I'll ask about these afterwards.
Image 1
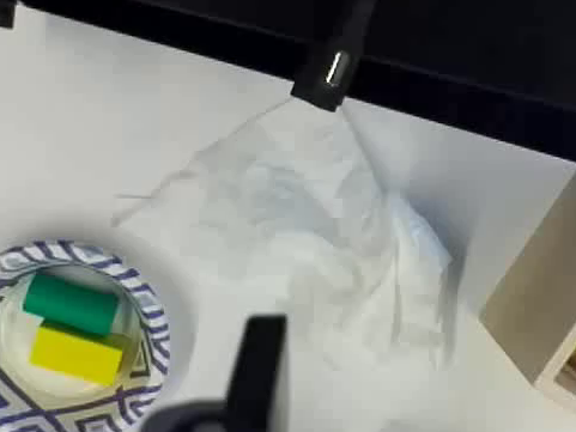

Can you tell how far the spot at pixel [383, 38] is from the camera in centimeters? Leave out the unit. 62.4
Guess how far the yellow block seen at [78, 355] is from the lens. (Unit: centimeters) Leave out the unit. 62.9
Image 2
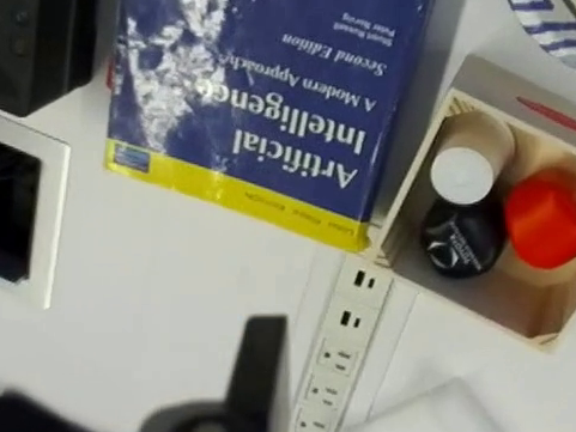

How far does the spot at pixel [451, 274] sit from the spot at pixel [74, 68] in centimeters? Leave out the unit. 28.5
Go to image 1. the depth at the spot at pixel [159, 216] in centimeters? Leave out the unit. 63.6
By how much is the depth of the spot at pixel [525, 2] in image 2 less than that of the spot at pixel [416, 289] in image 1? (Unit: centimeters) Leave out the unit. 14.5
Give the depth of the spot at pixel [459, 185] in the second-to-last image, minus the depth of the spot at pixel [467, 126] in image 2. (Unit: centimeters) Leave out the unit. 12.3
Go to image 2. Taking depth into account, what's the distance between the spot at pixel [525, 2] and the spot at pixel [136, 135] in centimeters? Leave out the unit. 25.9
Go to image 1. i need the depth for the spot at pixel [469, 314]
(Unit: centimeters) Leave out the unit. 66.7
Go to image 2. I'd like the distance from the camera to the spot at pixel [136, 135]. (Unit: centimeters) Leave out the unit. 58.2
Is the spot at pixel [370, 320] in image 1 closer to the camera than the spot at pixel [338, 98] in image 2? no
